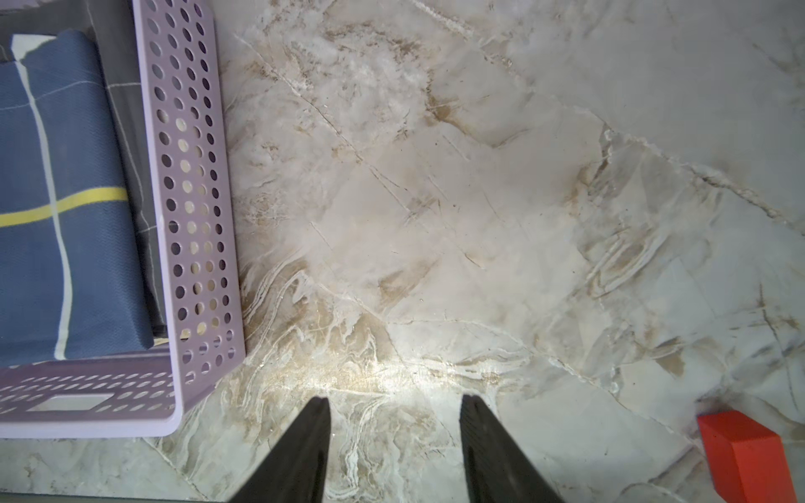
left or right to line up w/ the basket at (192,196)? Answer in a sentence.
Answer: Relative to the end effector, the basket at (192,196) falls on the left.
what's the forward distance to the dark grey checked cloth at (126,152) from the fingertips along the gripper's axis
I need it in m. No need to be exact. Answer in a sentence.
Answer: The forward distance from the fingertips along the gripper's pointing direction to the dark grey checked cloth at (126,152) is 0.15 m.
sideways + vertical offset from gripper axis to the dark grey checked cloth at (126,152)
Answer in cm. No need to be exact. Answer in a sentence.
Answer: To line the gripper up with the dark grey checked cloth at (126,152) in its own frame, it should move 20 cm left and 6 cm up.
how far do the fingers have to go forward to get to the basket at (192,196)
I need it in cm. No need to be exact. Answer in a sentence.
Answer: The along-axis distance from the fingertips to the basket at (192,196) works out to 15 cm.
